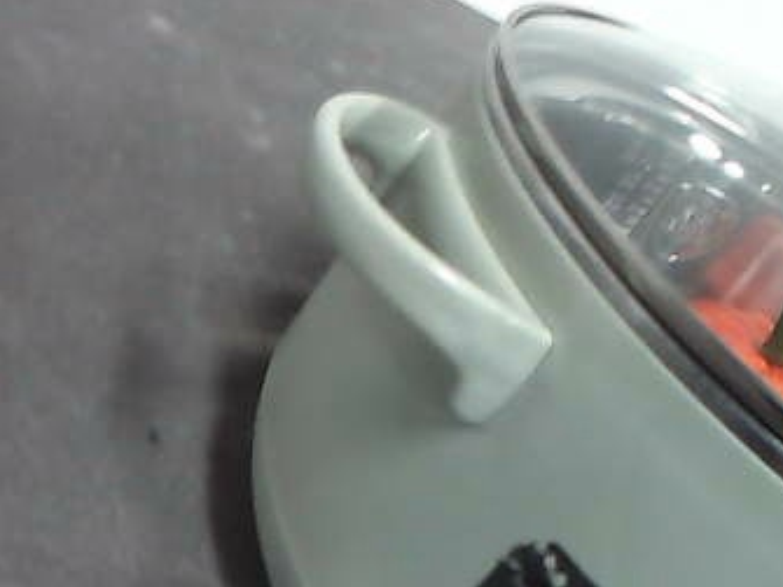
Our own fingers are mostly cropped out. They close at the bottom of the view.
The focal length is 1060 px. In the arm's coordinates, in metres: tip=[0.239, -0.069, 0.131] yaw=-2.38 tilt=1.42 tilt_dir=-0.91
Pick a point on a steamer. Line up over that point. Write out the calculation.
Steamer: at (520, 506)
Where the gripper would land: below the image
Gap right in the image ≈ 0.017 m
Gap up in the image ≈ 0.061 m
Image right, in the arm's axes = (cos(yaw), sin(yaw)) = (cos(-2.38), sin(-2.38)) = (-0.724, -0.690)
Image up, in the arm's axes = (-sin(yaw), cos(yaw)) = (0.690, -0.724)
Move = gap right × image right + gap up × image up = 0.017 × (-0.724, -0.690) + 0.061 × (0.690, -0.724) = (0.030, -0.056) m
New position = tip + move = (0.239, -0.069) + (0.030, -0.056) = (0.269, -0.125) m
Length of the move = √(0.030² + (-0.056)²) = 0.064 m
Lined up already (within 0.02 m)? 0.064 ≥ 0.02, so no
